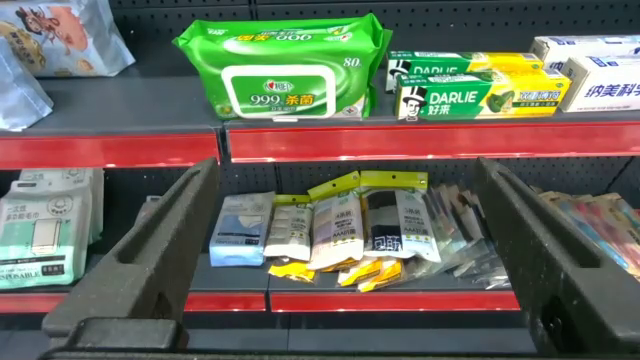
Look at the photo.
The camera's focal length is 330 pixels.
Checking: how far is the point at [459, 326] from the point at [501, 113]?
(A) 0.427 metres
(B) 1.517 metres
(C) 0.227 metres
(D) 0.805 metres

D

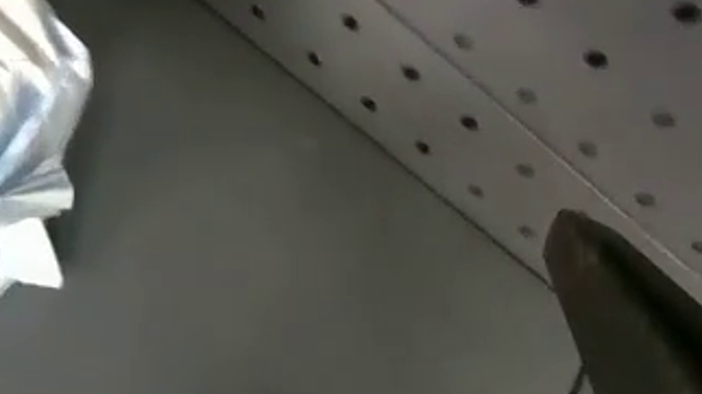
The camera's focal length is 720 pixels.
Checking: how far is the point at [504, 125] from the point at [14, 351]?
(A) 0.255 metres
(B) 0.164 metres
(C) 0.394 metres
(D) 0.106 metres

B

